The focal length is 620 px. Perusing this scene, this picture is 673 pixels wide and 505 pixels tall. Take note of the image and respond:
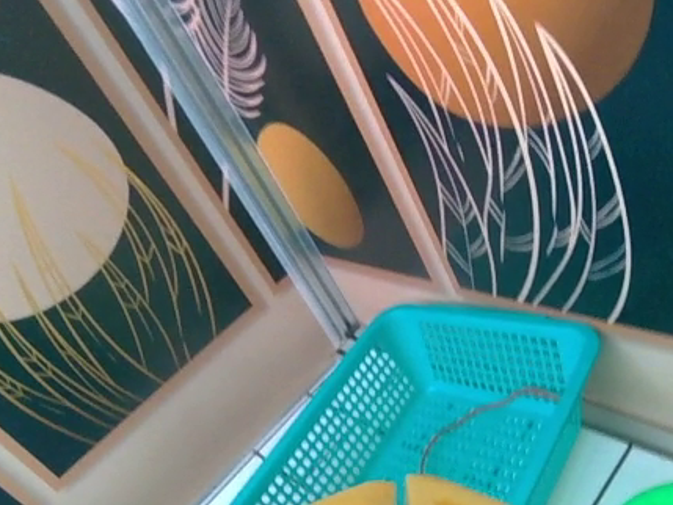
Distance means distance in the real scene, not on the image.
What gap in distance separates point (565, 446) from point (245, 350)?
46.1cm

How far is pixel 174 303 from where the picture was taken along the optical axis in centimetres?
78.7

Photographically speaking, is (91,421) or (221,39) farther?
(91,421)

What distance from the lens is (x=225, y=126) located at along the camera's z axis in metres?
0.77

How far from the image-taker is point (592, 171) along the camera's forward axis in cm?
43.0

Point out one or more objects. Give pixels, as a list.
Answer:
- dark cable [480,410]

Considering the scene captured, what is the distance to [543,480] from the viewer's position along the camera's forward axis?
1.619ft

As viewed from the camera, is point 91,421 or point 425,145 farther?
point 91,421

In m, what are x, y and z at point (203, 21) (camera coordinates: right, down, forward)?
(-0.140, -0.244, 0.681)

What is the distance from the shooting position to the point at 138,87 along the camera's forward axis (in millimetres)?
727

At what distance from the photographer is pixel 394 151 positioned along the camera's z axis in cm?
58.4

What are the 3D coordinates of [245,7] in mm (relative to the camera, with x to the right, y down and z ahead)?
(-85, -232, 607)

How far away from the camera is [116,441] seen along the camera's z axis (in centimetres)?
76.2

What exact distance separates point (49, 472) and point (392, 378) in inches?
16.08

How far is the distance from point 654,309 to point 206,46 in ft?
1.76

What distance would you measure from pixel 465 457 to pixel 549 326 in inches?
6.42

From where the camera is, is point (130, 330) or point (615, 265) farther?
point (130, 330)

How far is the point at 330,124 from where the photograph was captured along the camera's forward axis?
635 millimetres
